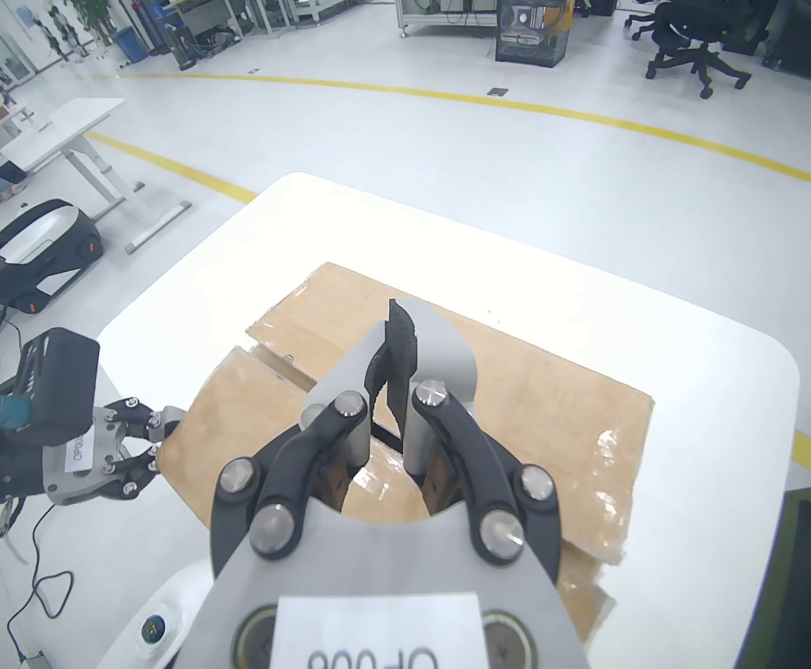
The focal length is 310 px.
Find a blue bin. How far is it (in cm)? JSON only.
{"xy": [128, 44], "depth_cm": 399.8}
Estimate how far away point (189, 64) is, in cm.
364.4
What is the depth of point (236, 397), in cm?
25.8
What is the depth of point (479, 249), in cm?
51.4
